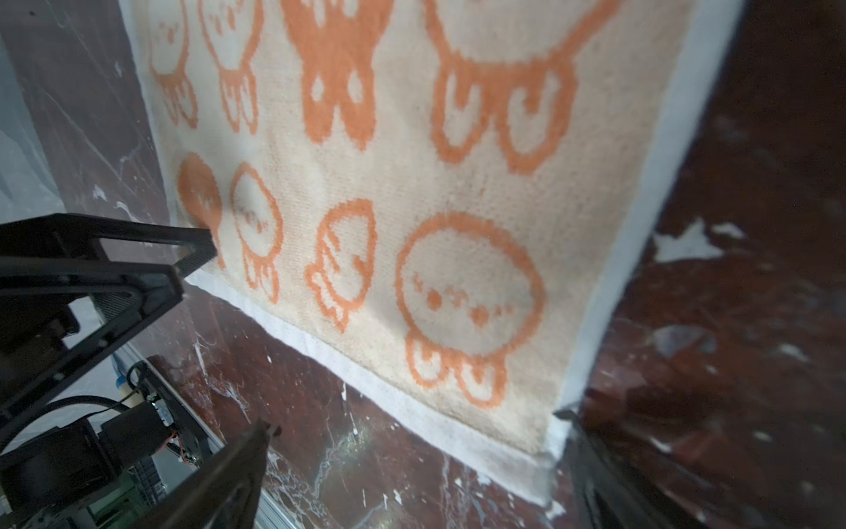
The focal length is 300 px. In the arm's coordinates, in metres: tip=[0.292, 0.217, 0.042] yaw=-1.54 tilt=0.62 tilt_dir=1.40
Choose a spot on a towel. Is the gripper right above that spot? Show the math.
Towel: pixel (421, 162)
Spot straight below the gripper: (450, 381)
Error right in the image: about -0.013 m
Error up in the image: about 0.076 m
Image right, in the arm's axes = (cos(yaw), sin(yaw)) = (cos(-1.54), sin(-1.54)) = (0.031, -1.000)
Image up, in the arm's axes = (-sin(yaw), cos(yaw)) = (1.000, 0.031)
Move = error right * image right + error up * image up = -0.013 * (0.031, -1.000) + 0.076 * (1.000, 0.031) = (0.076, 0.015) m
Goal = tip + move = (0.292, 0.217) + (0.076, 0.015) = (0.368, 0.232) m
Length of the move = sqrt(0.076^2 + 0.015^2) = 0.077 m
Lined up (within 0.02 m)? 0.077 >= 0.02, so no
